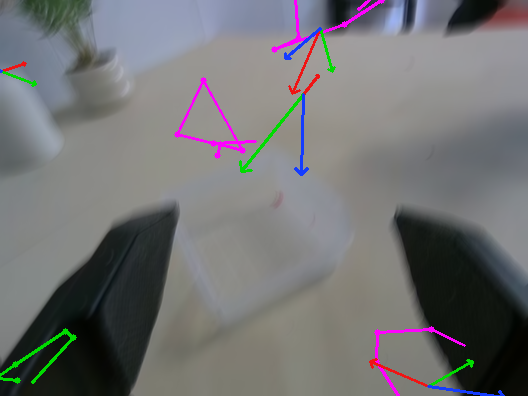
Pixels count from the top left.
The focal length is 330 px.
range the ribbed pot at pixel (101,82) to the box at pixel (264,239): 47.8 centimetres.
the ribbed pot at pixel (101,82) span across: 9.9 centimetres.
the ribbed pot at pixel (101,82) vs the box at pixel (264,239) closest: The box.
